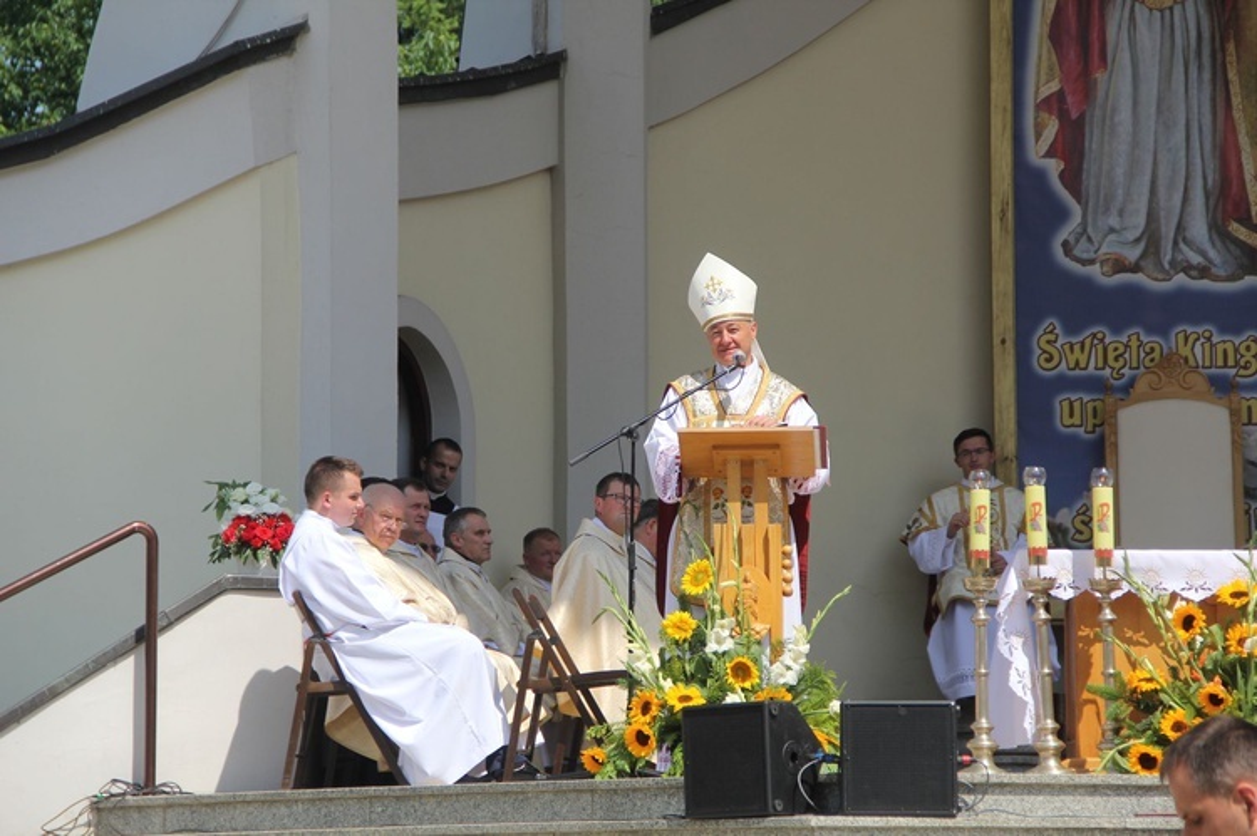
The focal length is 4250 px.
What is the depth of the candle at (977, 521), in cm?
1344.6
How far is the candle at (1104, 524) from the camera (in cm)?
1350.3
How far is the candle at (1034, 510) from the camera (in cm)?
1338.8
